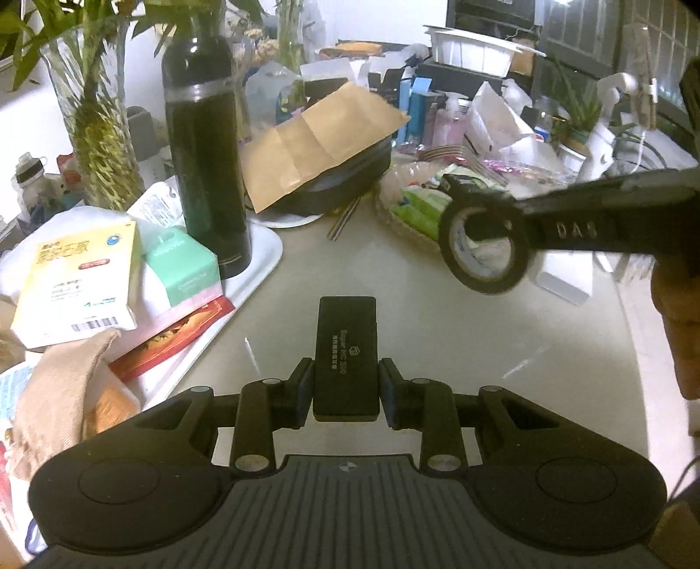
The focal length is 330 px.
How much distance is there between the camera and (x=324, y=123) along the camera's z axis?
14.25 inches

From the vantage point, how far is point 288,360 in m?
0.27

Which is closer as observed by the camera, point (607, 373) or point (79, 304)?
point (79, 304)

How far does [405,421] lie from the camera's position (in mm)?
103

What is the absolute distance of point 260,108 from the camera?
509 mm

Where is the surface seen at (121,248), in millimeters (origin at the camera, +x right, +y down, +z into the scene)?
(-181, -35, 213)

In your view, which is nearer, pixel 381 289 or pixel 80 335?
pixel 80 335

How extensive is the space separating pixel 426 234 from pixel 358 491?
0.35 m

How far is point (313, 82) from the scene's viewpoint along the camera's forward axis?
0.49m

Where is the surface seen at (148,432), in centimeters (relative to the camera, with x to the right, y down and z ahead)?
(-4.9, 3.5, 6.3)

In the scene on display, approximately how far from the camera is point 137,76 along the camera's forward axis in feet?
1.90

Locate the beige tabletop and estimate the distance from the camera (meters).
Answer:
[438,333], 0.295 meters

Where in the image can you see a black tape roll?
(484, 245)

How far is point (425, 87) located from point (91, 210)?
0.62 metres

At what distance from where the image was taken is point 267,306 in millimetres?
310

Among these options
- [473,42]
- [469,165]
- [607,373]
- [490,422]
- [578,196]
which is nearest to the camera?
[490,422]

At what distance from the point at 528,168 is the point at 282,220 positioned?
485mm

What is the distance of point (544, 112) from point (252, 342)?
3.966 feet

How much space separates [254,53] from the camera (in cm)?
27.8
